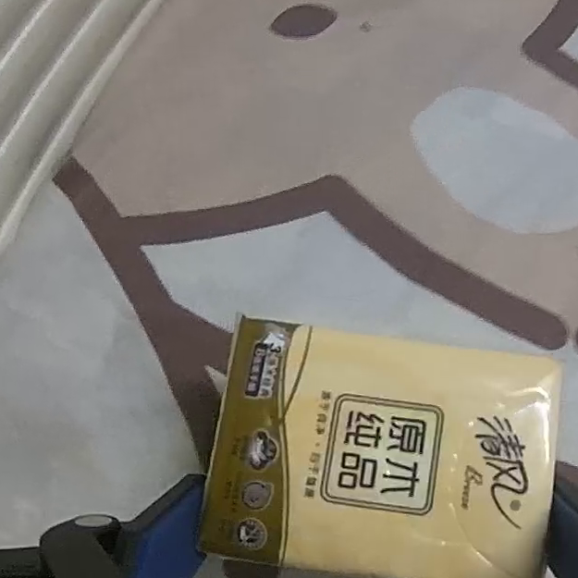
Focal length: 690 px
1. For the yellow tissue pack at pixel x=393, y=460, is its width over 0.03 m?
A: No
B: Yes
B
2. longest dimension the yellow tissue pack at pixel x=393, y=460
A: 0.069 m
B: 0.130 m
A
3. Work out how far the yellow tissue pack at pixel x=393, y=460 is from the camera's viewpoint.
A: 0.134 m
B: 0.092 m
A
